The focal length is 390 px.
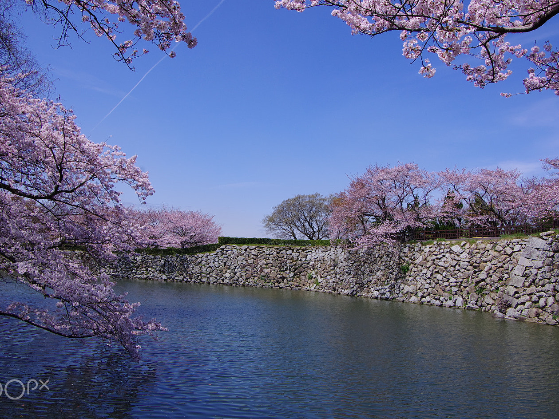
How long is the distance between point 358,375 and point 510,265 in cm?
1192

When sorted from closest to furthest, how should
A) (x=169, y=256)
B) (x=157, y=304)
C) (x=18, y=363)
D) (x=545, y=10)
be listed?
(x=545, y=10), (x=18, y=363), (x=157, y=304), (x=169, y=256)

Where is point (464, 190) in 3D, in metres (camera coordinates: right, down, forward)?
(10.58, -1.07, 21.70)

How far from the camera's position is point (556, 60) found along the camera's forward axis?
16.5ft

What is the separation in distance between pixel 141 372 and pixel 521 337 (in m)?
10.2

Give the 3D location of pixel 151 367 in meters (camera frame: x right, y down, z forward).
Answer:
(-2.45, 3.05, 7.54)

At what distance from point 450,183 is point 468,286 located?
6.96 m

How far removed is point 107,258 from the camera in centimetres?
786

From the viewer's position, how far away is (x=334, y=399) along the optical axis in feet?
19.8

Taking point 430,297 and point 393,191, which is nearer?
point 430,297

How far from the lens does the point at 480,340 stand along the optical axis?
10276 millimetres

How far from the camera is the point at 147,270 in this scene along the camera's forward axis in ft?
107

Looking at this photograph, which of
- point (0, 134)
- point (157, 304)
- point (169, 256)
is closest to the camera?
point (0, 134)

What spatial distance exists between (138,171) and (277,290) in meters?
19.4

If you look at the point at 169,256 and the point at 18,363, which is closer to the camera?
the point at 18,363

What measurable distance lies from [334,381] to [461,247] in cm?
1408

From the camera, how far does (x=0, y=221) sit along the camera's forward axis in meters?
6.36

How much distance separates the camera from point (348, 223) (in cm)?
2482

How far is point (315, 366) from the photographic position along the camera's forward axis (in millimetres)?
7805

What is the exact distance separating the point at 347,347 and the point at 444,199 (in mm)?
15579

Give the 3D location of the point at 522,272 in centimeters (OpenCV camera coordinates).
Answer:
(965, 249, 1496)

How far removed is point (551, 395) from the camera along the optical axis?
6.24 meters

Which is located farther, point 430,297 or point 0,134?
point 430,297
